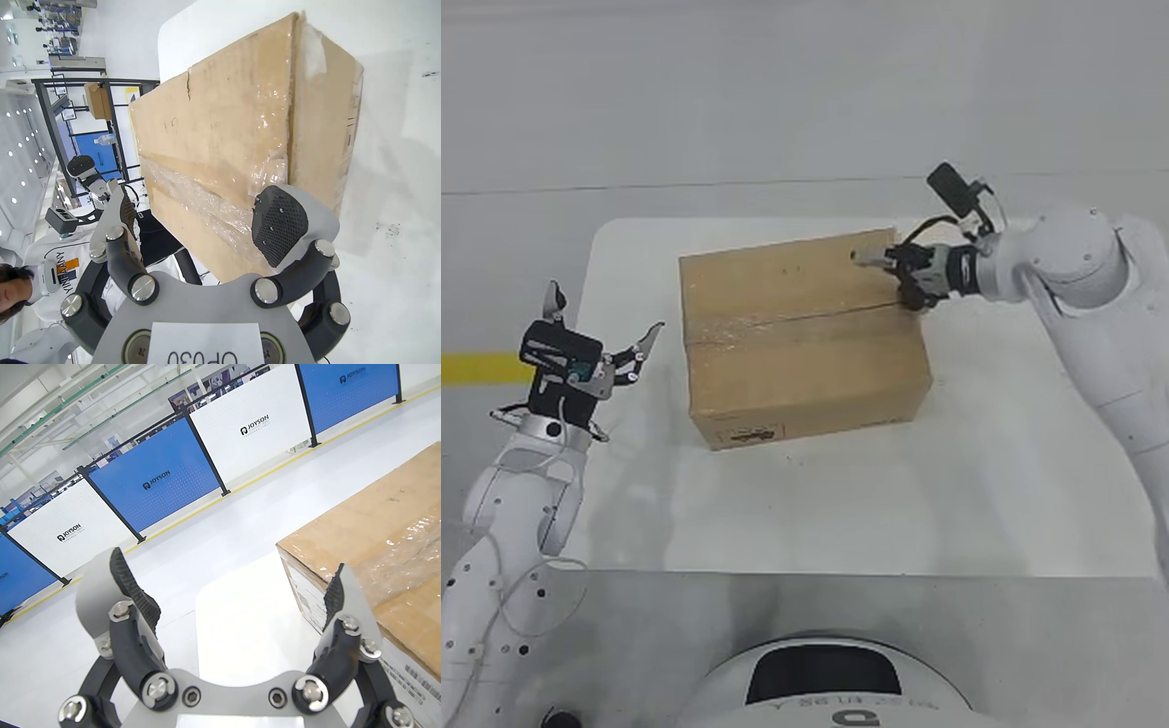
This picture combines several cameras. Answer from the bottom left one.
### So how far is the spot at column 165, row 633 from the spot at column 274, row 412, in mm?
Approximately 2770mm

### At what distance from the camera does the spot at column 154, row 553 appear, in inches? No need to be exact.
Approximately 100in

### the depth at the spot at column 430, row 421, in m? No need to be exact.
Approximately 2.05m

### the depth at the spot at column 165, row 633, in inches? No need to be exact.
Approximately 56in

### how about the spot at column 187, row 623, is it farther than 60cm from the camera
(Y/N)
Y

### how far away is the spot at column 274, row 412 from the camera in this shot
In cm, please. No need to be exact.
Approximately 256cm

